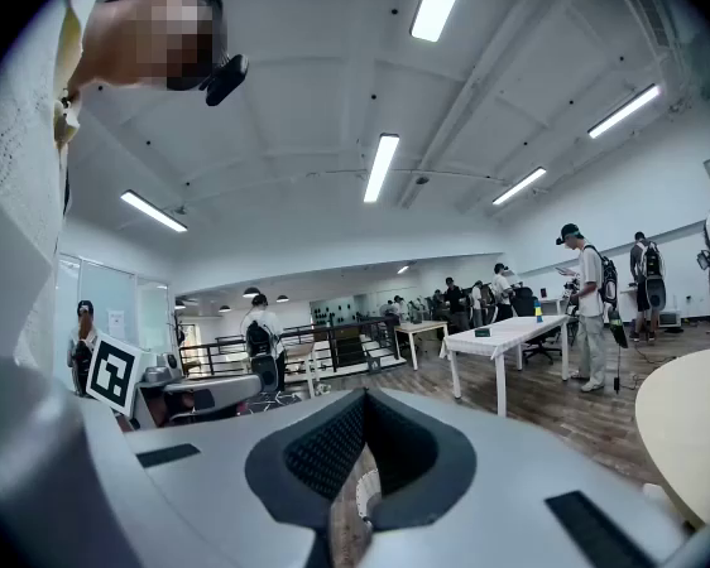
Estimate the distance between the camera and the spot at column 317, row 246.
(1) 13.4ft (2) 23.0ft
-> (1) 13.4ft
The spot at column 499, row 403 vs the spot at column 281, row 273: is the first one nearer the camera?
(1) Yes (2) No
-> (1) Yes
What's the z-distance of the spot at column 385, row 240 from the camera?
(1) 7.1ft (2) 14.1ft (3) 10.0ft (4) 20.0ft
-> (2) 14.1ft
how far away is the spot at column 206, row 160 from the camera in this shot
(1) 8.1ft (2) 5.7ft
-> (1) 8.1ft
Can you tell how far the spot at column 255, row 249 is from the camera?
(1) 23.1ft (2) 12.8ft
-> (2) 12.8ft
